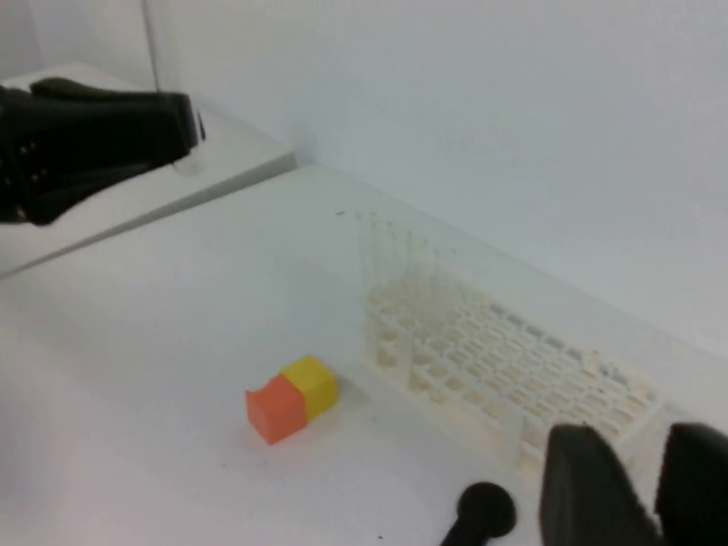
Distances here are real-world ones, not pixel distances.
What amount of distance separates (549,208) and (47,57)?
1.194m

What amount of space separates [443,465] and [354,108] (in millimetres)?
514

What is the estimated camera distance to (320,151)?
98.5 centimetres

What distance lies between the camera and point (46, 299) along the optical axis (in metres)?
0.726

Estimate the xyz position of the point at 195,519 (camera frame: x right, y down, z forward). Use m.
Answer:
(-0.117, 0.176, 0.510)

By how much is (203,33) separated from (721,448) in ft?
3.553

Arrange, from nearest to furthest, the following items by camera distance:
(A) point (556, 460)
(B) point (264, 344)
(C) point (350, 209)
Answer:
(A) point (556, 460) < (B) point (264, 344) < (C) point (350, 209)

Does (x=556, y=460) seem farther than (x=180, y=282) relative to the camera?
No

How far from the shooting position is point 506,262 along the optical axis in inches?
31.80

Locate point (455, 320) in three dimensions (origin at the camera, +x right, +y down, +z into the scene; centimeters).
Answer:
(9.9, 3.9, 67.2)

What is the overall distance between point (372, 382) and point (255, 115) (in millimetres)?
582

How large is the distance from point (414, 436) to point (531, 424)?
0.102 m

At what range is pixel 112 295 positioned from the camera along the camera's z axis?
2.406 feet

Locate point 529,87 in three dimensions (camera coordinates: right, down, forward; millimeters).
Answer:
(175, -195, 693)

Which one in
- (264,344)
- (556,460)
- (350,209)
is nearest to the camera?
(556,460)

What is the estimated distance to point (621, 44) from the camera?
1.983 feet

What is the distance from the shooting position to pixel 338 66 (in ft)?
2.897

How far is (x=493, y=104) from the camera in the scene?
73.5 cm

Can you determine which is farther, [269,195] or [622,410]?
[269,195]

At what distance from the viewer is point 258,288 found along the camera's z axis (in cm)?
74.6

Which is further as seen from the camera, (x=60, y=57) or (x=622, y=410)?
(x=60, y=57)

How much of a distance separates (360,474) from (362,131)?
1.658ft

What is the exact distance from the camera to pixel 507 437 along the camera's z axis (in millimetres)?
522
